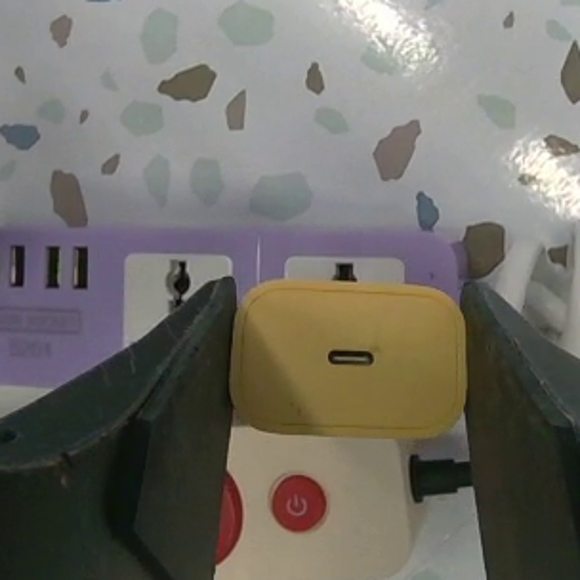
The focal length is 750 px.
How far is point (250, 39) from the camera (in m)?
0.248
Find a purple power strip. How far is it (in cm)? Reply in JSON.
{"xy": [25, 327], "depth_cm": 22.7}
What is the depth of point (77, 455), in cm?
6.5
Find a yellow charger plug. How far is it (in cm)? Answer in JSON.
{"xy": [334, 359], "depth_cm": 13.4}
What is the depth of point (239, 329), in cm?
13.5
